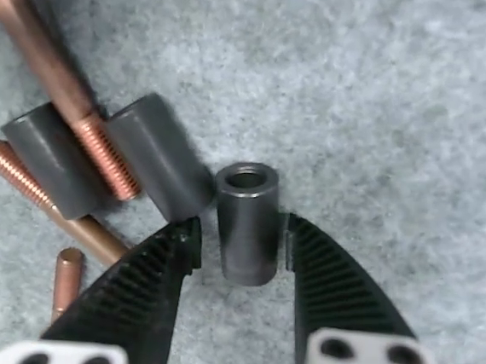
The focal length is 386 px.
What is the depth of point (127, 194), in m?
0.128
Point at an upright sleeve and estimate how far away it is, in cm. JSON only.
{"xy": [247, 206], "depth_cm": 11.1}
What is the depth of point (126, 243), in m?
0.148
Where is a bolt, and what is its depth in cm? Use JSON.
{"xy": [37, 44], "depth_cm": 10.3}
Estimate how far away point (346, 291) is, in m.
0.093
